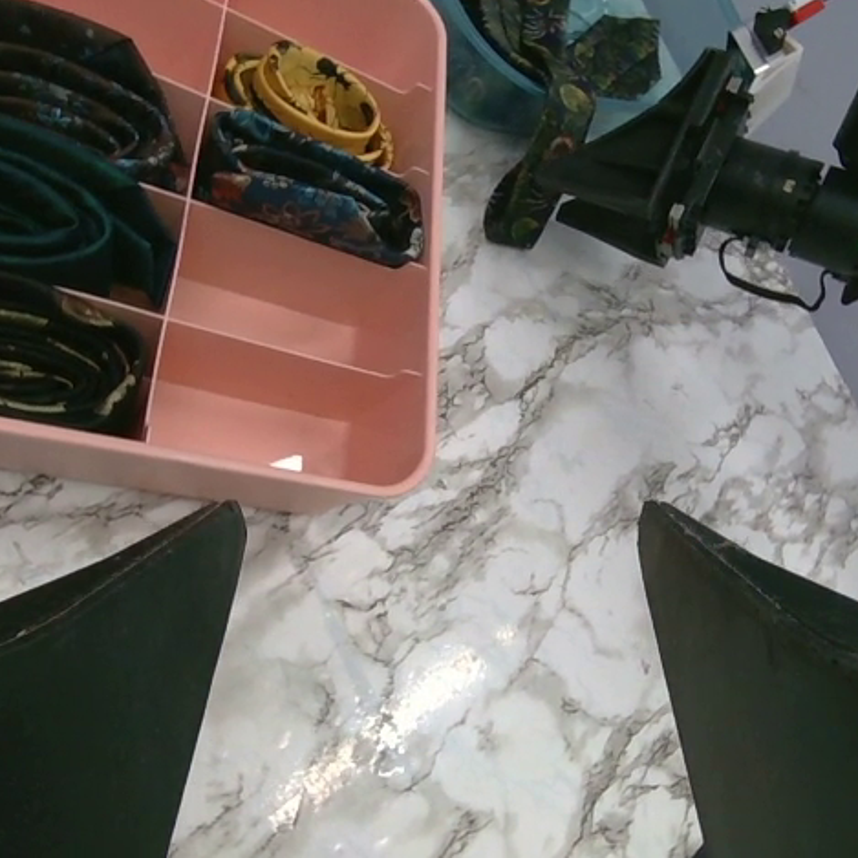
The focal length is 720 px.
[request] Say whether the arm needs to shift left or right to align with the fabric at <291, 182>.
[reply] Left
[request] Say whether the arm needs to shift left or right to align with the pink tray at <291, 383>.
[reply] Left
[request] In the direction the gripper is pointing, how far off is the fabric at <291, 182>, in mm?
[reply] Around 190 millimeters
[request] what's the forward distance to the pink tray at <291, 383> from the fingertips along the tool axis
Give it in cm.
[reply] Around 15.9 centimeters
